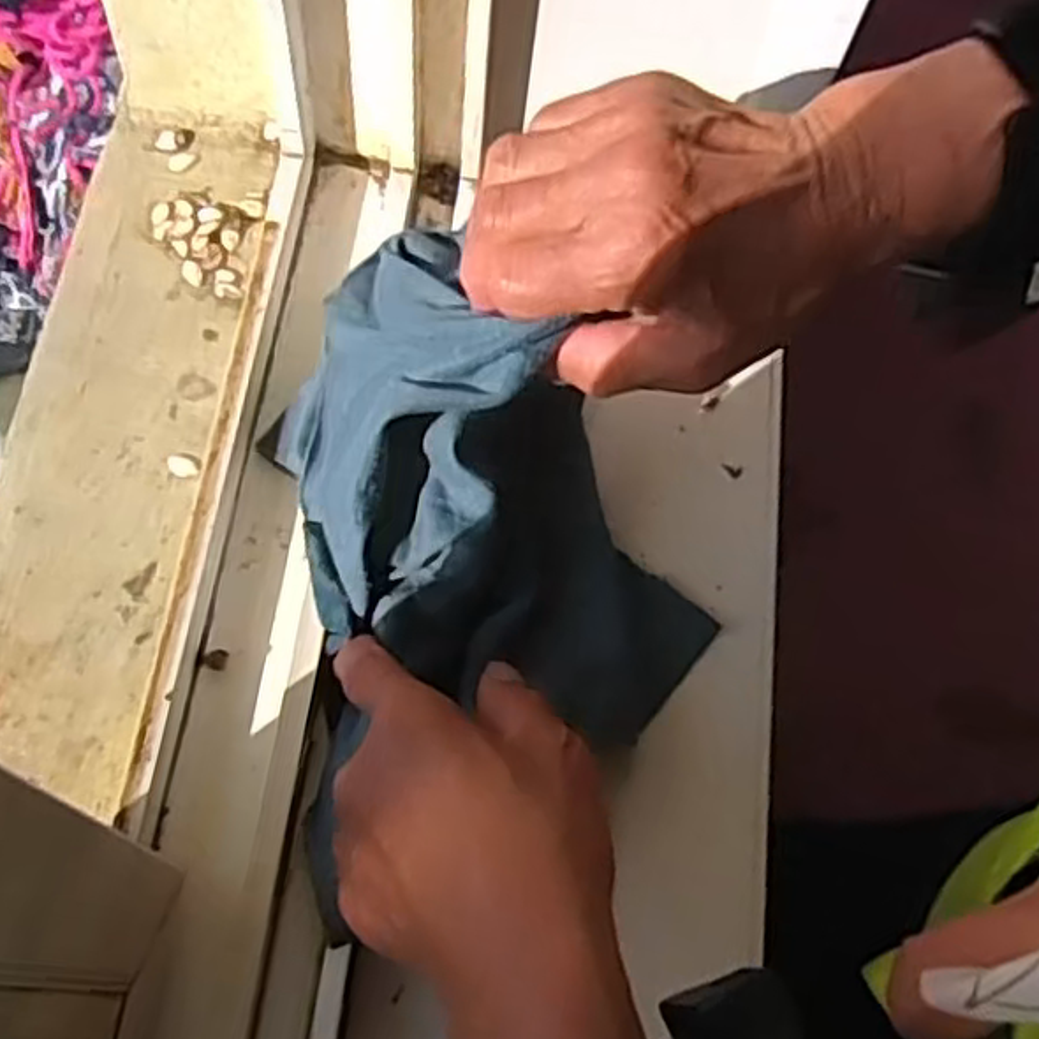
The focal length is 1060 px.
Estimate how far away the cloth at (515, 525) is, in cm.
37.0
